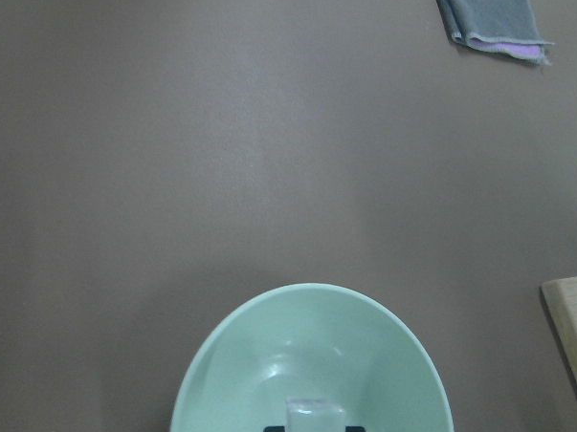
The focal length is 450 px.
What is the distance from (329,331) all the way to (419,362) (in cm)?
4.8

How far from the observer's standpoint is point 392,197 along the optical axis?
0.336 metres

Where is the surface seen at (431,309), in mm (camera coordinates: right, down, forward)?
(99, 65, 310)

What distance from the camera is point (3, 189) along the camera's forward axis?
0.245 metres

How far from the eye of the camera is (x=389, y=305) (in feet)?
0.983

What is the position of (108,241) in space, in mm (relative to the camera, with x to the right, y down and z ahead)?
(-103, 14, 253)

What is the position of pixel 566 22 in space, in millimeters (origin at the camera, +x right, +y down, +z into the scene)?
(330, -230, 526)

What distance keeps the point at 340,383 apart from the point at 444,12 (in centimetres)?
37.3

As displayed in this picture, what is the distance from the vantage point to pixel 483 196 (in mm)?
369

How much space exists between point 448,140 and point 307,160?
137 mm

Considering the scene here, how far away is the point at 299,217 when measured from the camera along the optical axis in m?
0.302

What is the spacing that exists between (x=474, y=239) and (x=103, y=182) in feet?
0.887

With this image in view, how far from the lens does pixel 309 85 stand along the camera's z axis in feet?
1.149

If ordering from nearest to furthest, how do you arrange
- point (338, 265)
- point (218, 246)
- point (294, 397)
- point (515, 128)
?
point (294, 397) → point (218, 246) → point (338, 265) → point (515, 128)

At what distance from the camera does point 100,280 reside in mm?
244

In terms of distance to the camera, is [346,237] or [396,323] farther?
[346,237]

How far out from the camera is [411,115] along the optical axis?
0.377 meters

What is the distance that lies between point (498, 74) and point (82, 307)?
1.381 feet

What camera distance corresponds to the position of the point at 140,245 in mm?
259

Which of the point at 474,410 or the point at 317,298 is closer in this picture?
the point at 317,298

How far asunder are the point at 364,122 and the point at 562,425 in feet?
0.852

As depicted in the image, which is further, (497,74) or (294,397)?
(497,74)

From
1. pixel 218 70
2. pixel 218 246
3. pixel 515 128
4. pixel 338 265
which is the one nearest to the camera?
pixel 218 246
